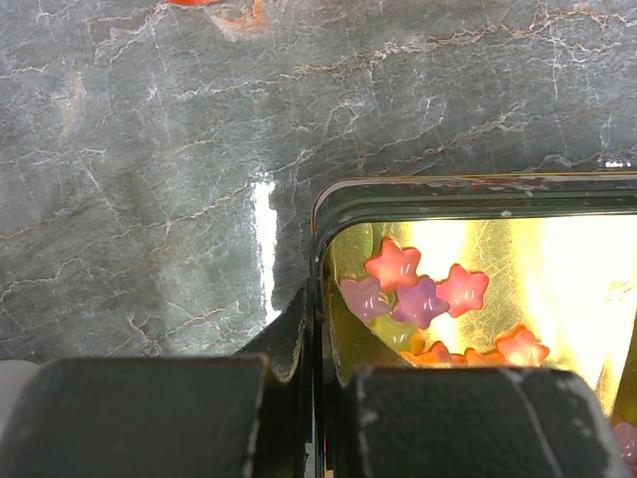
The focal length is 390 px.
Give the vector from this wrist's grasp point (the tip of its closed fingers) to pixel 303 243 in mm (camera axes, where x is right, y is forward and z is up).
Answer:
(-7, 16, 17)

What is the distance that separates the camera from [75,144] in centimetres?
15.6

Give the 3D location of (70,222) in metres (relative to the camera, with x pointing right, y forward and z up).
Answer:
(-0.107, 0.163, 0.008)

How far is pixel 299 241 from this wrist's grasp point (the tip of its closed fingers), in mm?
25

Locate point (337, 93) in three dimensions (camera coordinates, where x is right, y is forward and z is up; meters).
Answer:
(0.005, 0.151, 0.057)

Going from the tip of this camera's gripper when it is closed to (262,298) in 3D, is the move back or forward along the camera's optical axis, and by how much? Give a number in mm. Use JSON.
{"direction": "forward", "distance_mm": 21}

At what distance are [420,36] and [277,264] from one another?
0.348ft

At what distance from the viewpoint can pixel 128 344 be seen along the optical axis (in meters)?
0.176

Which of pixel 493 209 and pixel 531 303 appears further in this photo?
pixel 531 303

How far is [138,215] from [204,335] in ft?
0.195

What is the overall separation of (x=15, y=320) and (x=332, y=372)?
17.6cm

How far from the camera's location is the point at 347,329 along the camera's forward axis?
9.6 cm

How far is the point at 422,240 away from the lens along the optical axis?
0.496 ft

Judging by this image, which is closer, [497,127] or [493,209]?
[493,209]

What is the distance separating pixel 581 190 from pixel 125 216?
17.3 cm

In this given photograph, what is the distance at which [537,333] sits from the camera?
0.164 m

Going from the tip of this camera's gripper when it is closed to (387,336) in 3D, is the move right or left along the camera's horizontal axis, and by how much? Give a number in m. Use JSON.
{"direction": "right", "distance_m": 0.027}

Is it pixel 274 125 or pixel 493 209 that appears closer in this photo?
pixel 493 209

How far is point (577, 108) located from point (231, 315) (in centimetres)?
16.6

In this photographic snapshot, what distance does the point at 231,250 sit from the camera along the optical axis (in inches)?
6.53

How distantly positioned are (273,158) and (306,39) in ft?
0.153

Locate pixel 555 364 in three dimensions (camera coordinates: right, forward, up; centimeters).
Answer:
(10.0, 16.7, -5.4)

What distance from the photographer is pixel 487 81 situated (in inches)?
5.90

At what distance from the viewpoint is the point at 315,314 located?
0.354 ft

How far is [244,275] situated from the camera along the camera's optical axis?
0.168 meters
